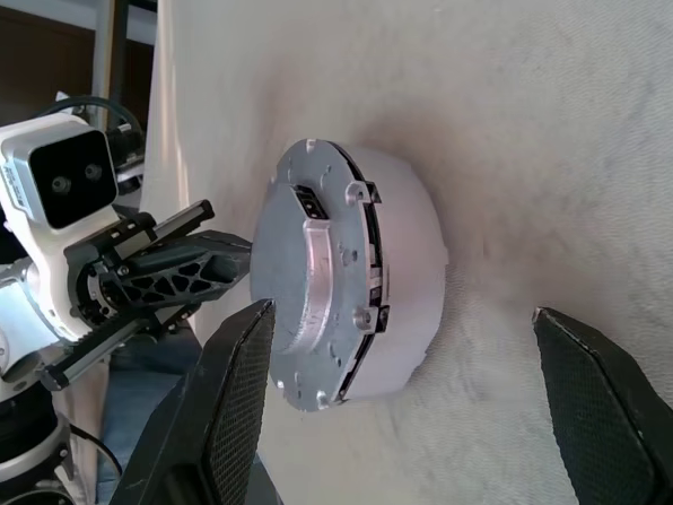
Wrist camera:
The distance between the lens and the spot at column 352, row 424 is 19.6cm.
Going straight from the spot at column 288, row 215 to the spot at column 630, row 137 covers 9.7cm.
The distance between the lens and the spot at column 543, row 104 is 11.9cm.
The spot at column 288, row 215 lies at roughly 15.0cm from the camera.
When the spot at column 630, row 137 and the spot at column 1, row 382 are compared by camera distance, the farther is the spot at column 1, row 382.
